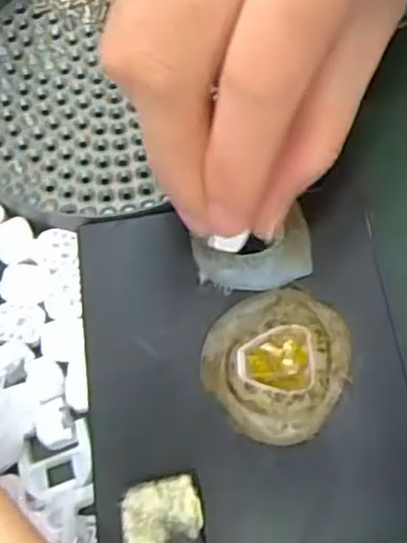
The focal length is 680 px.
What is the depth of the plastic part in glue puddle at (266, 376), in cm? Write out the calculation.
Endpoints: (282, 288), (282, 447)
Physical span ≈ 4.4 cm
Apparent span = 447 - 288 = 159 px
Depth = focal length · physical span / apparent span = 680 · 4.4 / 159 = 18.8 cm
